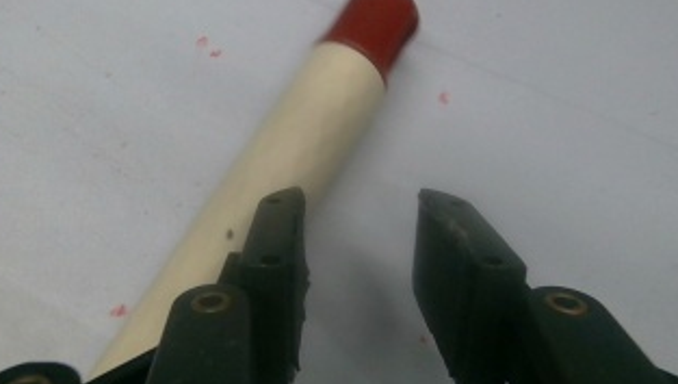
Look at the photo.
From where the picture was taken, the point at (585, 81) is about 15.5 cm away.
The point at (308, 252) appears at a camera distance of 12.2 cm.
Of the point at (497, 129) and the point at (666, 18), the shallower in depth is the point at (497, 129).
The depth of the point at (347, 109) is 12.7 cm.
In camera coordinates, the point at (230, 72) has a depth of 14.2 cm.
